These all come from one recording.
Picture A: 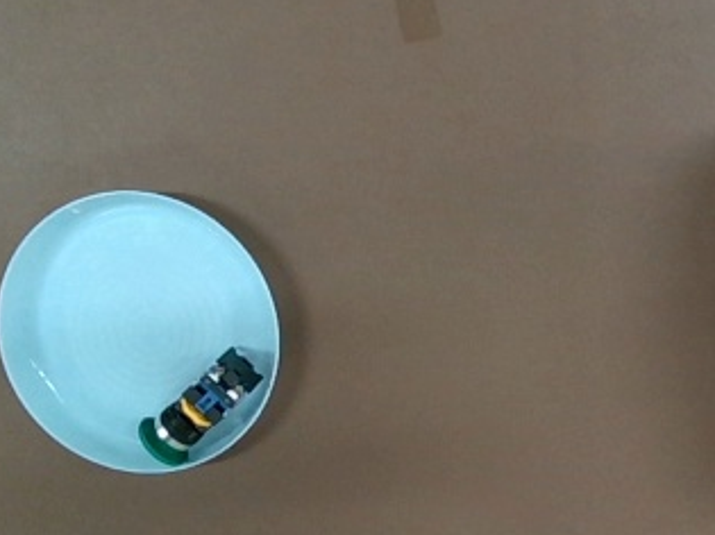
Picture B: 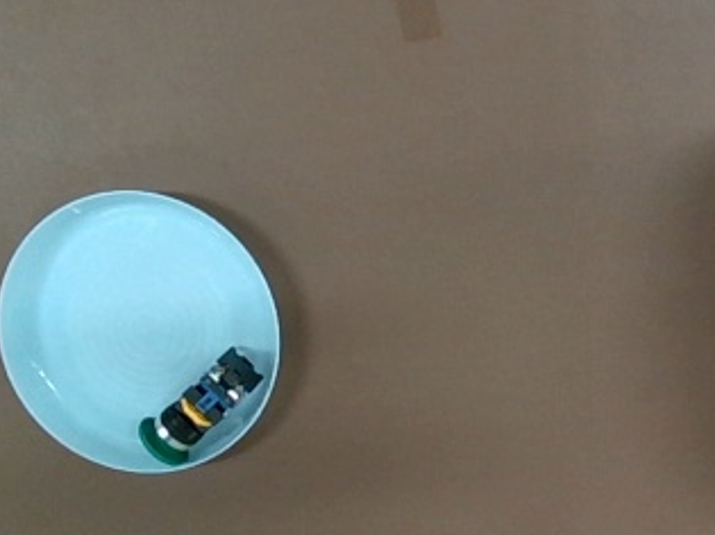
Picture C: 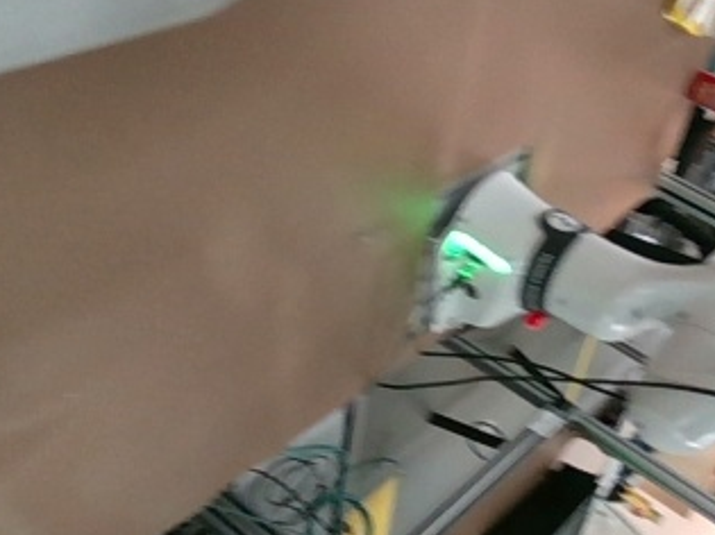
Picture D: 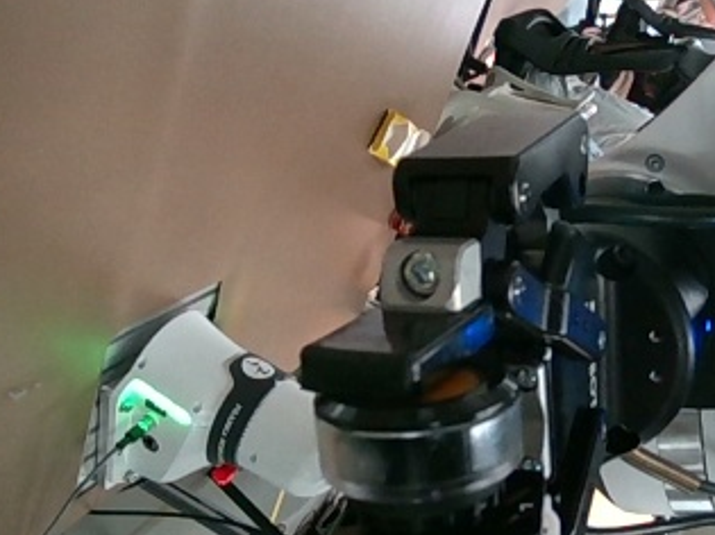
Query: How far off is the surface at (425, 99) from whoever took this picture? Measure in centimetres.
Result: about 146.1 centimetres
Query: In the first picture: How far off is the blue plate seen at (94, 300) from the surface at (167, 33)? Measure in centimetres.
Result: about 17.9 centimetres
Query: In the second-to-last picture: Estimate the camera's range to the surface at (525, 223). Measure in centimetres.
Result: about 104.9 centimetres
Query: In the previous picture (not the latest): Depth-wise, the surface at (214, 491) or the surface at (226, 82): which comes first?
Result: the surface at (226, 82)
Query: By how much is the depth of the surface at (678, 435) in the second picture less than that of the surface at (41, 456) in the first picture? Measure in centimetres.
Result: 8.7 centimetres
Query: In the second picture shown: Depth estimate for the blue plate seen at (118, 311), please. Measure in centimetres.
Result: about 60.5 centimetres
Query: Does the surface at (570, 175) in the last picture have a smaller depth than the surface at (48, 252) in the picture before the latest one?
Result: yes
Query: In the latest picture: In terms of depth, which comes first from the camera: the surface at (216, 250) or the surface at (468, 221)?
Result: the surface at (468, 221)
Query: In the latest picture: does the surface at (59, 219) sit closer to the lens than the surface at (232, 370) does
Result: yes
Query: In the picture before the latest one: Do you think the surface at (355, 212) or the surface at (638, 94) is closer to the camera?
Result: the surface at (355, 212)
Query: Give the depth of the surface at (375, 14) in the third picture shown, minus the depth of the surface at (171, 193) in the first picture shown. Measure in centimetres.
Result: 20.1 centimetres
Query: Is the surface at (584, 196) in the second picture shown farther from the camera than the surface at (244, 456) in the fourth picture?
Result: no
